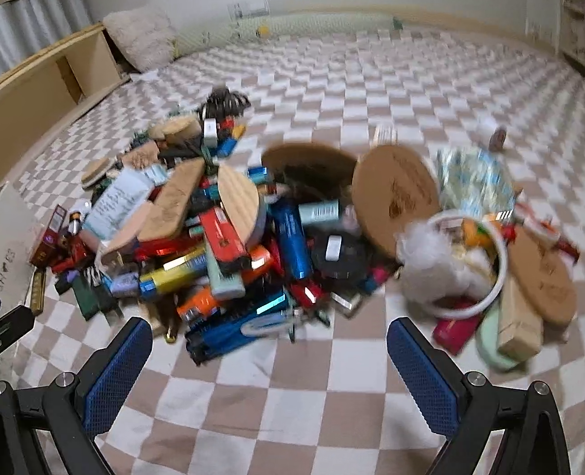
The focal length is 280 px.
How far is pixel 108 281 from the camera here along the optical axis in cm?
24.0

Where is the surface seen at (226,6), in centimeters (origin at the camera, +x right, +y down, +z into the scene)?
(-25.4, -97.6, 84.7)

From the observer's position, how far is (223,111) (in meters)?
0.440

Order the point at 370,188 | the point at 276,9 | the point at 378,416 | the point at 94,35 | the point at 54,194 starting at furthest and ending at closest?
the point at 276,9 → the point at 94,35 → the point at 54,194 → the point at 370,188 → the point at 378,416

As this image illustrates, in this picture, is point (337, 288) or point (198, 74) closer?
point (337, 288)

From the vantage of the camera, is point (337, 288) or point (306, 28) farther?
point (306, 28)

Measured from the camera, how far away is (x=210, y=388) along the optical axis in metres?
0.172

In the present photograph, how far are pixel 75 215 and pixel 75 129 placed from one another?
0.554 metres

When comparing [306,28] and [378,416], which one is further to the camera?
[306,28]

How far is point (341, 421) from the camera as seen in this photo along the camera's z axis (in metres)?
0.147

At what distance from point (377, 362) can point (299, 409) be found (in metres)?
0.061

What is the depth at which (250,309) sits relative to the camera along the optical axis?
0.199 meters

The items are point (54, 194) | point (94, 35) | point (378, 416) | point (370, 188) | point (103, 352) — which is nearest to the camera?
point (103, 352)

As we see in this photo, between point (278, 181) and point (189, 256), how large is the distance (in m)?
0.116

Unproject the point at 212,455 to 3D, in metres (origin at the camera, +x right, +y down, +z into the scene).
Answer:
(-0.049, 0.145, 0.136)

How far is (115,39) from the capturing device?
2.228ft

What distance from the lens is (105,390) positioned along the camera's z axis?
6.1cm

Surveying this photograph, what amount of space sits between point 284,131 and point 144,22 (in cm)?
92.2

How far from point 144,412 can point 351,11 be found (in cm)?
124.4

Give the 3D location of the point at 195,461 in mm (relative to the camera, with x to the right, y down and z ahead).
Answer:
(-62, 151, 133)

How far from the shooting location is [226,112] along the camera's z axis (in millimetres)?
442

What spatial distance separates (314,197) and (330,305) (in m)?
0.102

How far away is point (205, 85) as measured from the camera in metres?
0.609
